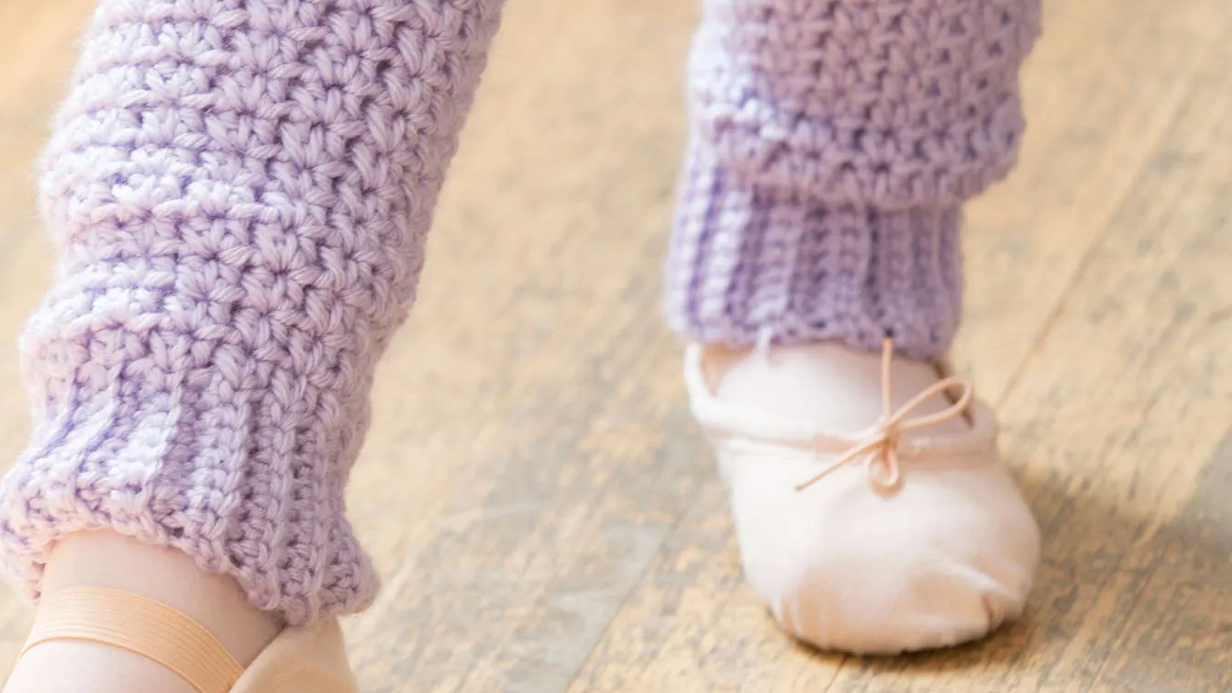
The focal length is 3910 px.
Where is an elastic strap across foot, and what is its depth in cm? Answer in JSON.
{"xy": [138, 634], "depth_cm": 101.8}
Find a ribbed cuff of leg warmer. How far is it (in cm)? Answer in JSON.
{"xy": [189, 458], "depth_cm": 101.5}
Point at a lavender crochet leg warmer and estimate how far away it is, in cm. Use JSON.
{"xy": [288, 49], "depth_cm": 102.4}
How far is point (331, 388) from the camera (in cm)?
103.6
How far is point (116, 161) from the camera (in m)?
1.03
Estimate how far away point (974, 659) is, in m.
1.17
